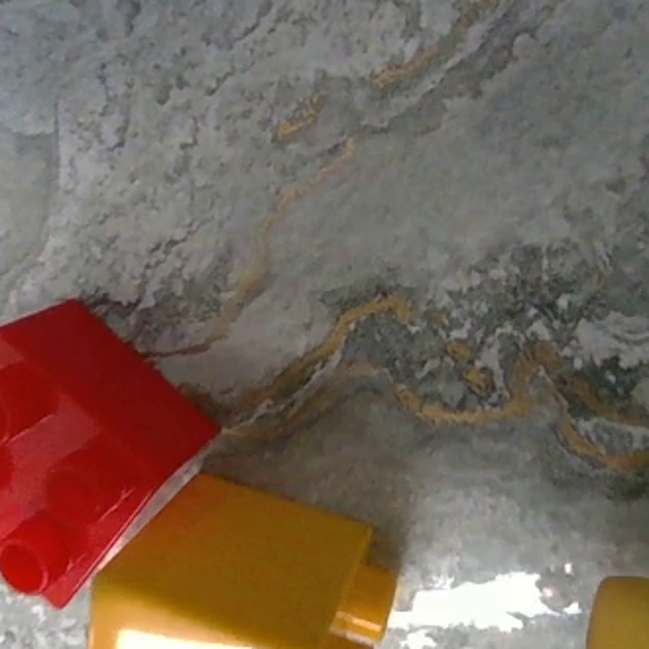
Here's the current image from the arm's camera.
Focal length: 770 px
Which way should the wrist shift in the image, right or left, to go from hovering above the red square lego @ (59, 435) to hovering above the small orange plastic brick @ (240, 614)?
[a] right [b] left
[a] right
Suppose someone mistakenly exchanged the positions of the small orange plastic brick @ (240, 614) and the red square lego @ (59, 435). Would the small orange plastic brick @ (240, 614) end up on the left or right of the red square lego @ (59, 435) from this camera's view?
[a] right [b] left
[b] left
